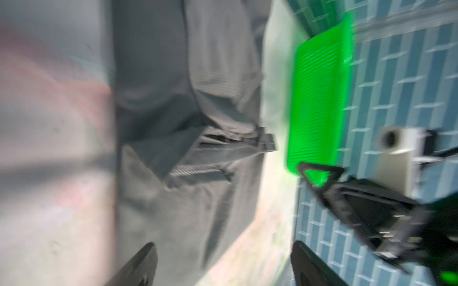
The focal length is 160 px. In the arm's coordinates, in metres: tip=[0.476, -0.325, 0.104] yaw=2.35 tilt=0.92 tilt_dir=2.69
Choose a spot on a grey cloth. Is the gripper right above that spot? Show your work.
Grey cloth: at (194, 144)
Going straight down, the gripper lands at: (155, 206)
Offset right in the picture ~ 0.017 m
Offset up in the picture ~ 0.051 m
Picture right, in the arm's axes = (cos(yaw), sin(yaw)) = (cos(2.35), sin(2.35)) = (-0.703, 0.711)
Picture up, in the arm's axes = (-sin(yaw), cos(yaw)) = (-0.711, -0.703)
Move = offset right * picture right + offset up * picture up = 0.017 * (-0.703, 0.711) + 0.051 * (-0.711, -0.703) = (-0.048, -0.024) m
Target = tip + move = (0.476, -0.325) + (-0.048, -0.024) = (0.428, -0.349) m
Length of the move = sqrt((-0.048)**2 + (-0.024)**2) = 0.054 m
Lined up (within 0.02 m)? 0.054 >= 0.02, so no
